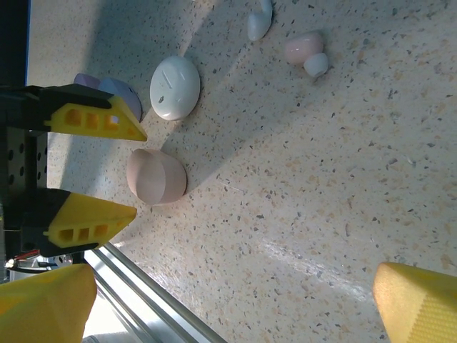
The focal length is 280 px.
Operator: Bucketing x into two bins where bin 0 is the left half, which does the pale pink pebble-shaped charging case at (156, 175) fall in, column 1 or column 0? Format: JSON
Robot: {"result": "column 0"}
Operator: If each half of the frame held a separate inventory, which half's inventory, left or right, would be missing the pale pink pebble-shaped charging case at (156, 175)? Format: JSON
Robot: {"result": "right"}
